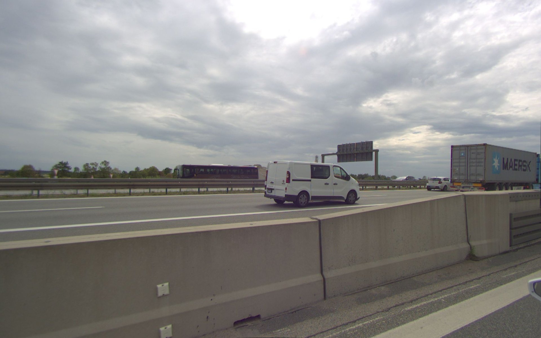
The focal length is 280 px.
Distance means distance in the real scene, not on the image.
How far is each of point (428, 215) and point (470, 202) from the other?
4.52 ft

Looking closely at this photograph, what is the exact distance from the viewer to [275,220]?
26.7 feet

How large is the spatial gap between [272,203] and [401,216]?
719cm

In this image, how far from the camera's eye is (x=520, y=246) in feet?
19.4

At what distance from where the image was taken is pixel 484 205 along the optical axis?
17.7ft

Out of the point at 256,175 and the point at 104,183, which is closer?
the point at 256,175

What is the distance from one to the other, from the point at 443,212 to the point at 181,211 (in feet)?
25.1

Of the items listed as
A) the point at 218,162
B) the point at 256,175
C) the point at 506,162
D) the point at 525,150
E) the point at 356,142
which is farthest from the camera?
the point at 356,142

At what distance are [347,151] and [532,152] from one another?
37441 millimetres

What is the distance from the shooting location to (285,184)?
447 inches

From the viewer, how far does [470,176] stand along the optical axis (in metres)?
21.0

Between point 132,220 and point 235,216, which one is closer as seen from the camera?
point 132,220

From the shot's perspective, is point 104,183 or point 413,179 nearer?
point 104,183

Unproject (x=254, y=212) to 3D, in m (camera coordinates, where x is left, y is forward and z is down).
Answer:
(0.64, 9.74, 1.39)

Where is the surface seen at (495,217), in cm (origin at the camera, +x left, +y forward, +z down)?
(-445, 553, 89)

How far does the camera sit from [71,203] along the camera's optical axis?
11.0 meters

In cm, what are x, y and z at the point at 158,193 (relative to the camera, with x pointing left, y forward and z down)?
(640, 1554, 124)

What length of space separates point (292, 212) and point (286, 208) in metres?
0.86

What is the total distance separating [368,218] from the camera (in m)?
3.86

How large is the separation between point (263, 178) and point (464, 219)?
7.01m

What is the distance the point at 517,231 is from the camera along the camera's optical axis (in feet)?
20.2

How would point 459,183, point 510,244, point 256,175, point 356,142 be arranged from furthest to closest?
point 356,142 > point 459,183 > point 256,175 > point 510,244

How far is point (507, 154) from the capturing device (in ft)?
79.7
